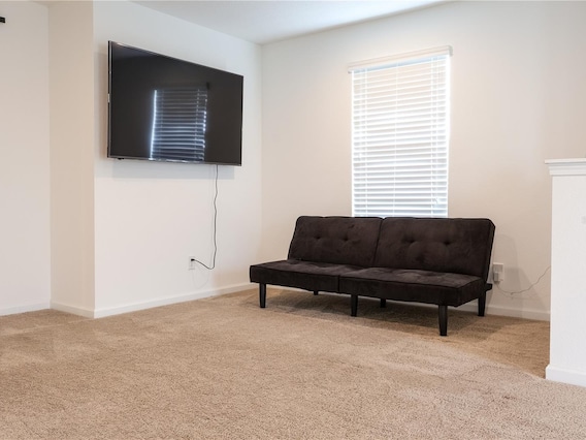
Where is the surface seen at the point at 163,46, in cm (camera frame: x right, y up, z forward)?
(-113, 151, 470)

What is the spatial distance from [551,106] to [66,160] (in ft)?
12.6

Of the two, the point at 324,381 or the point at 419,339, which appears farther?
the point at 419,339

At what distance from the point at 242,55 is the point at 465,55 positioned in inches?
88.1

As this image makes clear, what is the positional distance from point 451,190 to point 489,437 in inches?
108

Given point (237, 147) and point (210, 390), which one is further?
point (237, 147)

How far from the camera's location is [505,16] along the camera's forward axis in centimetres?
421

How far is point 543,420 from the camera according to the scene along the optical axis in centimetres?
218

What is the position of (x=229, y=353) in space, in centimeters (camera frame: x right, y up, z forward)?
(-37, -79, 316)

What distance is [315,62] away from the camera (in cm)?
530

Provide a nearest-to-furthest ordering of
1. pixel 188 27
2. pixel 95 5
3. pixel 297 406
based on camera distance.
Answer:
pixel 297 406, pixel 95 5, pixel 188 27

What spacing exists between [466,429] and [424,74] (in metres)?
3.26

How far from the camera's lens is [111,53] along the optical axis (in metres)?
4.08

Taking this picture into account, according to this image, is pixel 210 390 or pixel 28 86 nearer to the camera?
pixel 210 390

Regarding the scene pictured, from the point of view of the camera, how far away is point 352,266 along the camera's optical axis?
4.48 meters

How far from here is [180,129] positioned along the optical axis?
4664mm

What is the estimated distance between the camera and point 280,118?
5558 millimetres

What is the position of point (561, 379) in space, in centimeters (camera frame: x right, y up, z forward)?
(133, -79, 266)

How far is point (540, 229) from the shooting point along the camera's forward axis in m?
4.07

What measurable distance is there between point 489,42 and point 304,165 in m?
2.02

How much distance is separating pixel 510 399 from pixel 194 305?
9.58 feet

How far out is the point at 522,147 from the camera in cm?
415

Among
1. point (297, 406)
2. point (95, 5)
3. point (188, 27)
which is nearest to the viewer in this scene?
point (297, 406)
